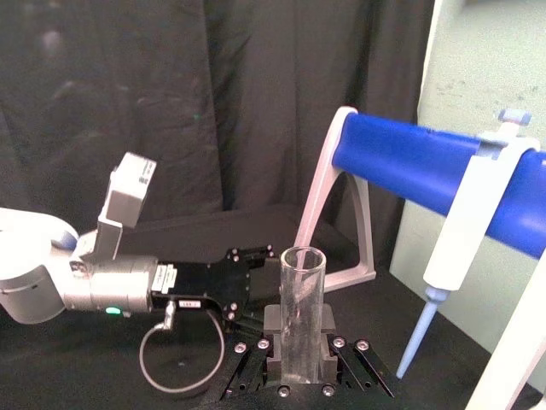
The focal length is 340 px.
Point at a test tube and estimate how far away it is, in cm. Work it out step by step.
Pixel: (302, 262)
Edges: (281, 314), (321, 315)
Size in the image = √((321 - 281)² + (315 - 314)²) = 40 px
Actual size ≈ 1.6 cm
Depth = focal length · actual size / size in the image = 340 · 1.6 / 40 = 13.6 cm
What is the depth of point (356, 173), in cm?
39.9
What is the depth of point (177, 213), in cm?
77.9
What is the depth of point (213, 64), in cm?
68.1
